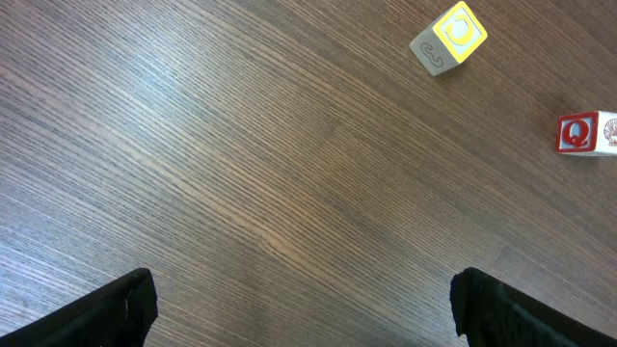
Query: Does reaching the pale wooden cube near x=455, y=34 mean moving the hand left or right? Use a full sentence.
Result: For alignment with the pale wooden cube near x=455, y=34, the direction of travel is right.
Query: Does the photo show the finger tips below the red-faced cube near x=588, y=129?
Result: Yes.
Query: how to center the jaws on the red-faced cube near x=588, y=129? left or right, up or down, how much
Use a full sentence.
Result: Getting the TCP in line with the red-faced cube near x=588, y=129 takes 20.5 centimeters right and 0.2 centimeters up.
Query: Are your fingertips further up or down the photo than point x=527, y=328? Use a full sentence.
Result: In the photo, the fingertips appear further up.
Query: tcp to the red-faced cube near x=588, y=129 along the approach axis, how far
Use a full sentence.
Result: Along the gripper's pointing direction, the red-faced cube near x=588, y=129 lies ahead of the fingertips by 14.9 centimeters.
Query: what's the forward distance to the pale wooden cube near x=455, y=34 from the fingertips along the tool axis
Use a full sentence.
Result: The remaining forward travel before the fingers are even with the pale wooden cube near x=455, y=34 is 14.7 centimeters.
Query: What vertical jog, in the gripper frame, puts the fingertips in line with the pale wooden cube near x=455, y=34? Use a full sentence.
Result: The gripper-frame vertical offset from the gripper line to the pale wooden cube near x=455, y=34 comes out to 6.5 centimeters up.
